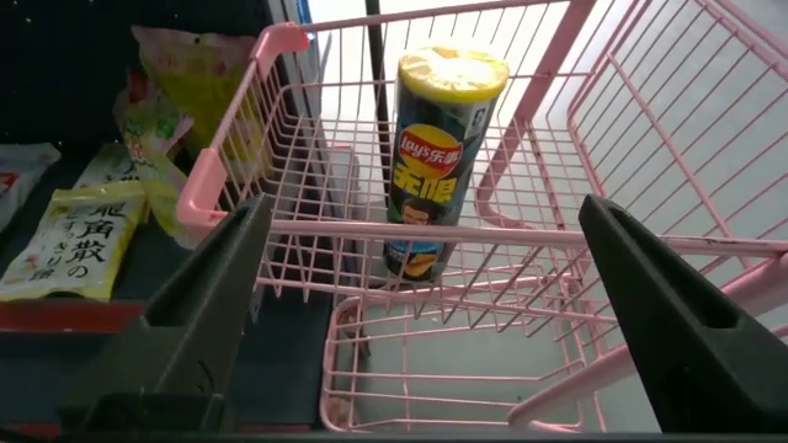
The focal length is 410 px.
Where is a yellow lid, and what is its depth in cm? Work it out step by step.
Position in the image: (450, 74)
Edges: (399, 68), (507, 81)
Apparent size = √((507 - 399)² + (81 - 68)²) = 109 px
Physical size ≈ 6.2 cm
Depth = focal length · physical size / apparent size = 410 · 6.2 / 109 = 23.3 cm
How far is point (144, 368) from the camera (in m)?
0.067
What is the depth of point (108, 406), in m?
0.061
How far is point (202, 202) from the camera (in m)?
0.275
